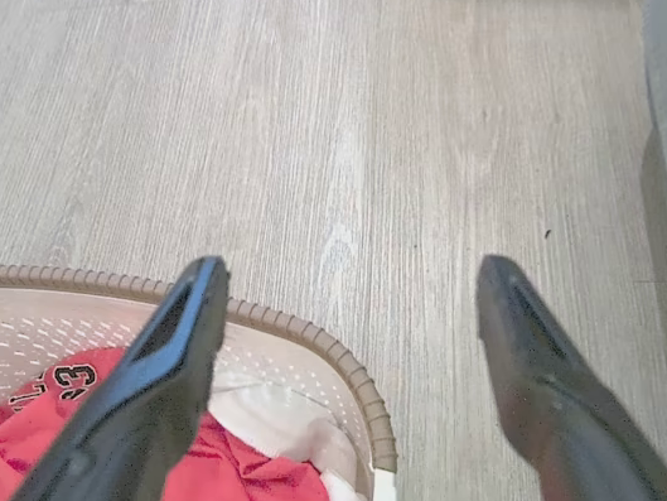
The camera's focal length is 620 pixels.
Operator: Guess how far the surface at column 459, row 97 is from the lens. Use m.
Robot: 0.486 m
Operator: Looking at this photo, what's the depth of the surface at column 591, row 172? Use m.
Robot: 0.440 m
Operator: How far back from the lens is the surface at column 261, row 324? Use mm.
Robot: 301 mm
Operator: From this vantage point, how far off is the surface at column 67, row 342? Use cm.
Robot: 37.3 cm
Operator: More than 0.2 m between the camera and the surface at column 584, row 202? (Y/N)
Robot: Y
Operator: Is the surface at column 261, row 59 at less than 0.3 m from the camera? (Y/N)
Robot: N
